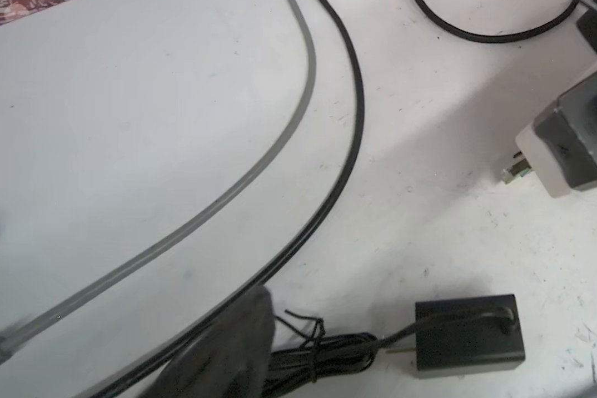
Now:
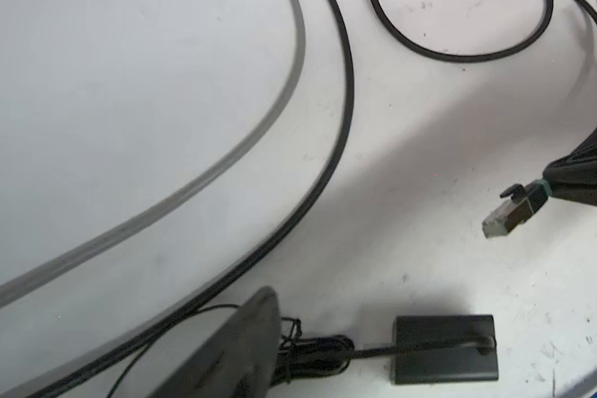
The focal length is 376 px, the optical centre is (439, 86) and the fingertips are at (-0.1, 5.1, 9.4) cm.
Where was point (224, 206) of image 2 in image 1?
[246, 219]
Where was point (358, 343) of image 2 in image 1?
[381, 336]
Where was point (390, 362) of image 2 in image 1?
[416, 357]
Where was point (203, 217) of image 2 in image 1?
[227, 232]
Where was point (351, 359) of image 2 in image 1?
[374, 353]
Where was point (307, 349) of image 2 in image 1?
[330, 346]
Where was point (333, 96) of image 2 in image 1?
[345, 108]
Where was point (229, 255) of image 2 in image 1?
[252, 265]
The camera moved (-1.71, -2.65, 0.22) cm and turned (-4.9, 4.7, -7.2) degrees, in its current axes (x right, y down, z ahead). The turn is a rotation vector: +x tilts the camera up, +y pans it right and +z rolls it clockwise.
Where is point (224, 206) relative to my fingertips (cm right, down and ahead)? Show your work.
Same point in image 1: (246, 219)
Lens distortion: small
Without the rotation = (246, 219) rotated by (4.9, -4.7, 7.2) degrees = (197, 162)
Shift in y = 162 − 206 = -44 px
Pixels from centre = 162 − 86 = 76 px
Depth = (focal length × move down − pixels from centre × move ahead) ÷ shift = (376 × (-2.65) − 76 × 0.22) ÷ (-44) = (-996.4 − 16.72) ÷ (-44) = -1013.12 ÷ (-44) = 23.0 cm
Right of the camera ≈ -13.2 cm
Down from the camera ≈ 6.9 cm
Offset = (right, down, depth) − fingertips = (-13.2, 6.9, 23.0) − (-0.1, 5.1, 9.4) = (-13.1, 1.8, 13.6) cm
If I closed now, would that point be between the fingertips? no
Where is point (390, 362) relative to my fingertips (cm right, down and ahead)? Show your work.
Same point in image 1: (416, 357)
Lens distortion: small
Without the rotation = (416, 357) rotated by (4.9, -4.7, 7.2) degrees = (356, 307)
Shift in y = 307 − 362 = -55 px
Pixels from centre = 307 − 86 = 221 px
Depth = (focal length × move down − pixels from centre × move ahead) ÷ shift = (376 × (-2.65) − 221 × 0.22) ÷ (-55) = (-996.4 − 48.62) ÷ (-55) = -1045.02 ÷ (-55) = 19.0 cm
Right of the camera ≈ -2.5 cm
Down from the camera ≈ 13.1 cm
Offset = (right, down, depth) − fingertips = (-2.5, 13.1, 19.0) − (-0.1, 5.1, 9.4) = (-2.4, 8.0, 9.6) cm
If I closed now, would that point be between the fingertips? no
